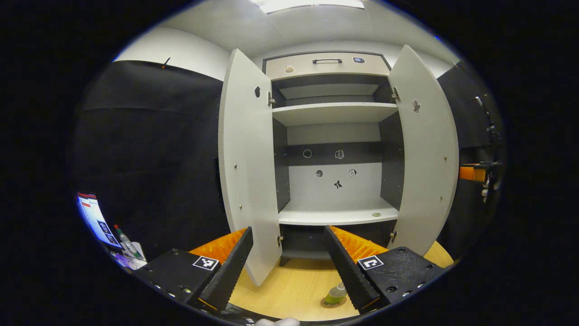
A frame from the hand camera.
- distance from camera to the spot at (170, 157) (cm)? Reply in plain English.
- The z-distance from the camera to the spot at (170, 157) is 63.5 centimetres.
- distance from camera to the spot at (394, 217) (cm)? Reply in plain English.
- The z-distance from the camera to the spot at (394, 217) is 39.9 centimetres.
- distance from camera to the spot at (322, 163) (cm)? Reply in plain English.
- The z-distance from the camera to the spot at (322, 163) is 70.0 centimetres.
- distance from camera to the spot at (363, 261) (cm)? Reply in plain English.
- The z-distance from the camera to the spot at (363, 261) is 6.8 centimetres.
- distance from camera to the spot at (189, 239) (cm)? Reply in plain English.
- The z-distance from the camera to the spot at (189, 239) is 71.0 centimetres.
- distance from camera to the spot at (273, 272) (cm)? Reply in plain English.
- The z-distance from the camera to the spot at (273, 272) is 50.7 centimetres.
